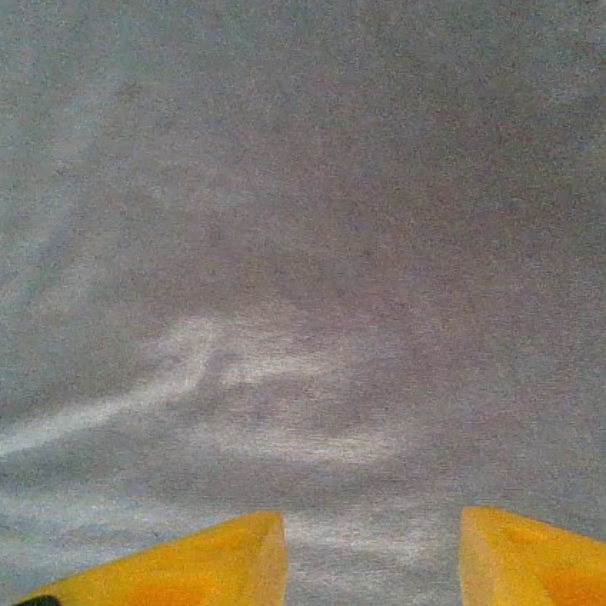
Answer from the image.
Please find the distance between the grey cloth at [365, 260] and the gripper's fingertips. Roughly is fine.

My estimate: 9 cm.

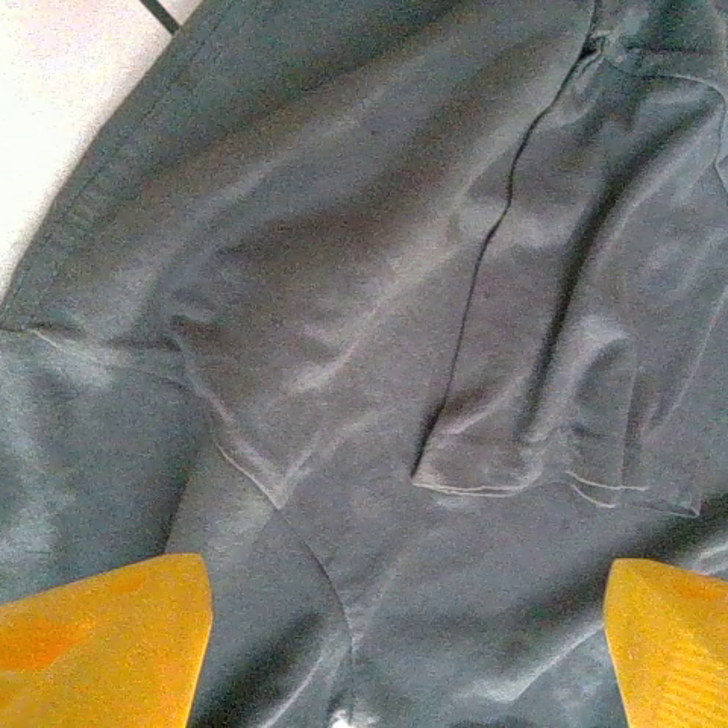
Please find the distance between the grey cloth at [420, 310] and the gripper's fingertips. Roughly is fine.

My estimate: 15 cm.

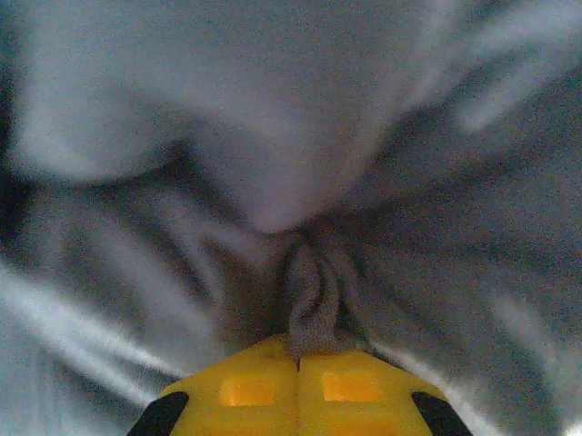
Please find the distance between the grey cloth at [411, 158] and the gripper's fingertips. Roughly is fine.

My estimate: 6 cm.

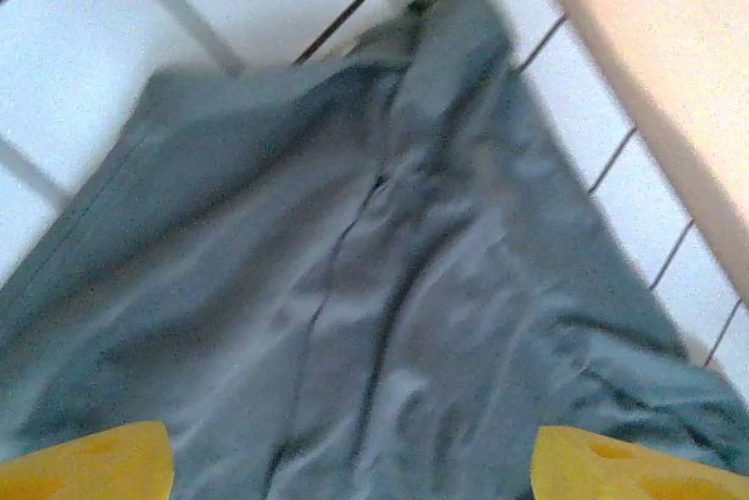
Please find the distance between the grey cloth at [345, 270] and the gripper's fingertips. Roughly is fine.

My estimate: 18 cm.

